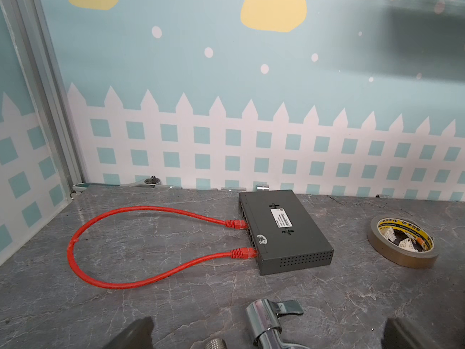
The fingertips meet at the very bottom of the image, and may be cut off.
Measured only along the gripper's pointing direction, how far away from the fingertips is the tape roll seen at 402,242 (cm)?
23.4 cm
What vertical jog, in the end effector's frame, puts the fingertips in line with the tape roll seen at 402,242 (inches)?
down: 5.2 in
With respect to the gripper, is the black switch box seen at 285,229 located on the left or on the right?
right
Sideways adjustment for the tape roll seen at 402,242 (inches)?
right: 8.2 in
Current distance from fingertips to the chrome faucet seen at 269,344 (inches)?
5.2 in
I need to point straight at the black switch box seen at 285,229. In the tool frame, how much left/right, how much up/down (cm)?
right: 2.9 cm and down: 10.3 cm
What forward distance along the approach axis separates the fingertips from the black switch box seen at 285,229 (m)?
0.223 m
